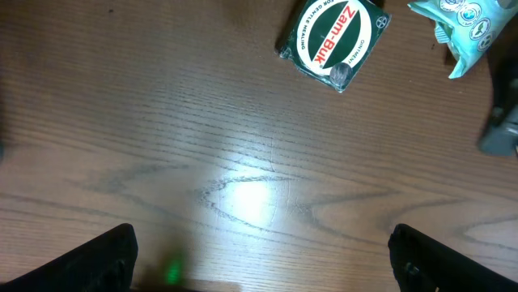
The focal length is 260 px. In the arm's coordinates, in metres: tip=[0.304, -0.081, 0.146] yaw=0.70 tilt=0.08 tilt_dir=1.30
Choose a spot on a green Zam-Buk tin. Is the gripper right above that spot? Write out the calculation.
Green Zam-Buk tin: pixel (338, 27)
Spot straight below the gripper: (249, 113)
Offset right in the image ≈ 0.063 m
Offset up in the image ≈ 0.072 m
Image right, in the arm's axes = (cos(yaw), sin(yaw)) = (cos(0.70), sin(0.70)) = (0.765, 0.644)
Image up, in the arm's axes = (-sin(yaw), cos(yaw)) = (-0.644, 0.765)
Move = offset right * image right + offset up * image up = 0.063 * (0.765, 0.644) + 0.072 * (-0.644, 0.765) = (0.002, 0.096) m
New position = tip + move = (0.304, -0.081) + (0.002, 0.096) = (0.306, 0.015) m
Length of the move = sqrt(0.002^2 + 0.096^2) = 0.096 m
Lined up (within 0.02 m)? 0.096 >= 0.02, so no
